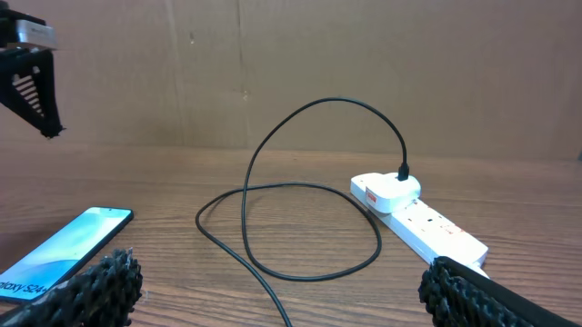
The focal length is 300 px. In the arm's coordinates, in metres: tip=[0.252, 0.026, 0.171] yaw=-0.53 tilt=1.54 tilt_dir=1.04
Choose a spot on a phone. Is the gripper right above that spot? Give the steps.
Phone: pixel (55, 260)
Spot straight below the gripper: below the image
Error right in the image ≈ -0.274 m
Error up in the image ≈ 0.181 m
Image right, in the arm's axes = (cos(yaw), sin(yaw)) = (cos(-0.53), sin(-0.53)) = (0.863, -0.506)
Image up, in the arm's axes = (-sin(yaw), cos(yaw)) = (0.506, 0.863)
Move = error right × image right + error up × image up = -0.274 × (0.863, -0.506) + 0.181 × (0.506, 0.863) = (-0.145, 0.295) m
Goal = tip + move = (0.252, 0.026) + (-0.145, 0.295) = (0.107, 0.321) m
Length of the move = √((-0.145)² + 0.295²) = 0.329 m
Lined up (within 0.02 m)? 0.329 ≥ 0.02, so no
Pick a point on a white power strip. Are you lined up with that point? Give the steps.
White power strip: pixel (433, 236)
Spot straight below the gripper: below the image
Error right in the image ≈ 0.164 m
Error up in the image ≈ 0.198 m
Image right, in the arm's axes = (cos(yaw), sin(yaw)) = (cos(-0.53), sin(-0.53)) = (0.863, -0.506)
Image up, in the arm's axes = (-sin(yaw), cos(yaw)) = (0.506, 0.863)
Move = error right × image right + error up × image up = 0.164 × (0.863, -0.506) + 0.198 × (0.506, 0.863) = (0.242, 0.088) m
Goal = tip + move = (0.252, 0.026) + (0.242, 0.088) = (0.494, 0.114) m
Length of the move = √(0.242² + 0.088²) = 0.258 m
Lined up (within 0.02 m)? 0.258 ≥ 0.02, so no
